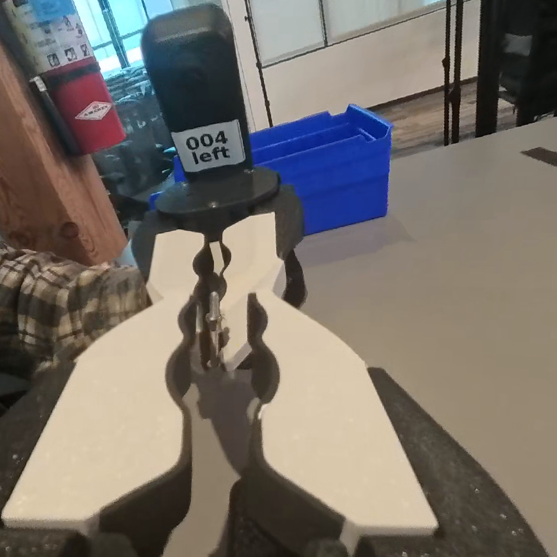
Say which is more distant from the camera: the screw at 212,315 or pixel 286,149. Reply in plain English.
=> As for the screw at 212,315 and pixel 286,149, the farther away is pixel 286,149.
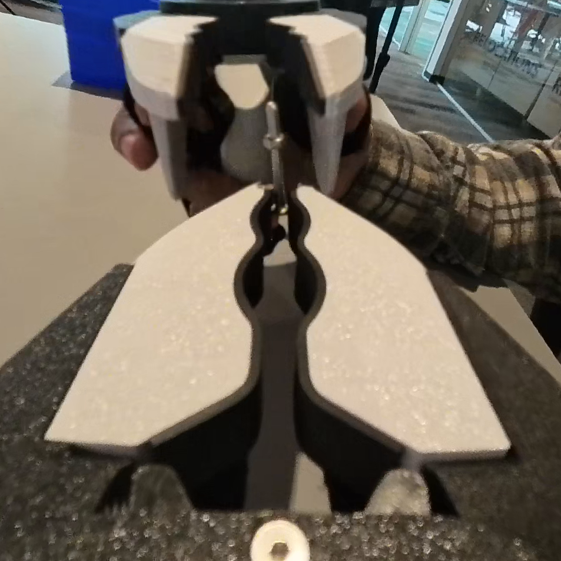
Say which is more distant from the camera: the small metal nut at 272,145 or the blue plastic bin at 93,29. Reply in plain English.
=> As for the small metal nut at 272,145 and the blue plastic bin at 93,29, the farther away is the blue plastic bin.
